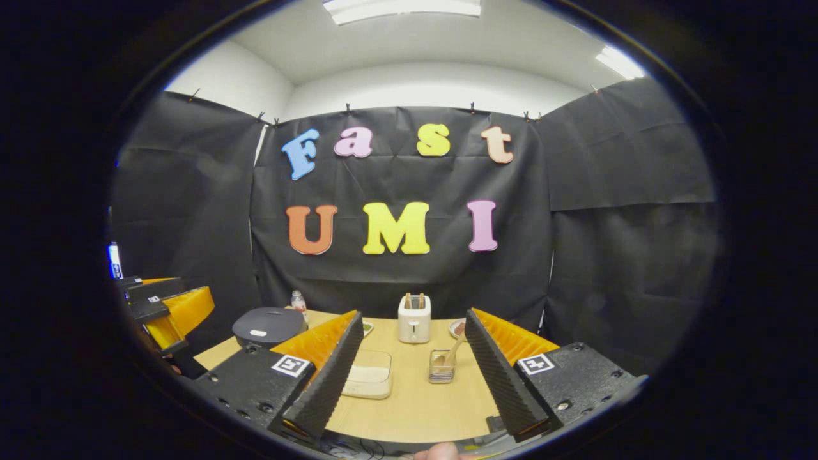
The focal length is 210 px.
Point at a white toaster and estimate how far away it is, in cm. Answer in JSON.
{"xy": [415, 319], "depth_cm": 71.1}
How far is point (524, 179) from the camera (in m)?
1.124
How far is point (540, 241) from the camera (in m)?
1.075
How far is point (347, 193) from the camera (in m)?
1.119
